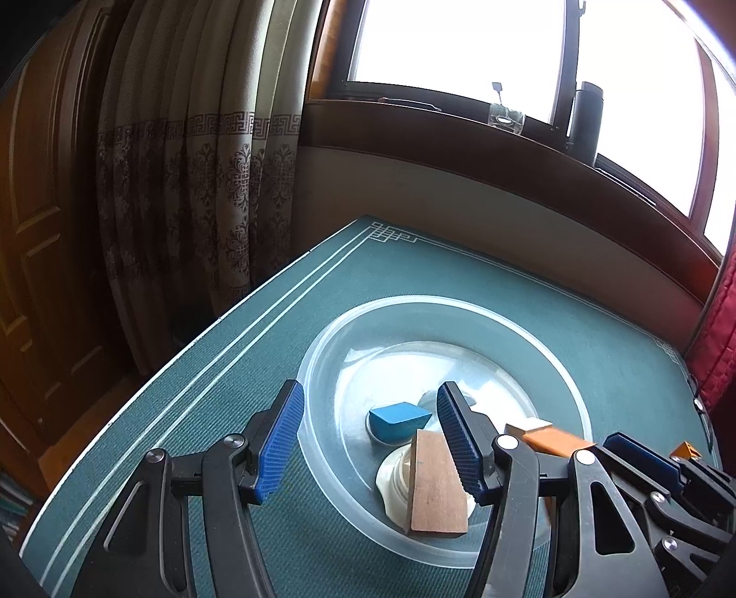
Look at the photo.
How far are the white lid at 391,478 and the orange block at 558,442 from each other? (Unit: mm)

Around 93 mm.

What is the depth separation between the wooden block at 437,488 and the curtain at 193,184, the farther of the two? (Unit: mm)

Around 404 mm deeper.

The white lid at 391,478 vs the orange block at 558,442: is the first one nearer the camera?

Nope

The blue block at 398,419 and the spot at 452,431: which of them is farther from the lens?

My answer is the blue block at 398,419.

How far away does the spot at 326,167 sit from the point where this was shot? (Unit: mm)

Its depth is about 547 mm.

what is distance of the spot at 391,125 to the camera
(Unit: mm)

The spot at 391,125 sits about 453 mm away.

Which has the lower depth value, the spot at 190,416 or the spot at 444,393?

The spot at 444,393 is the nearer one.

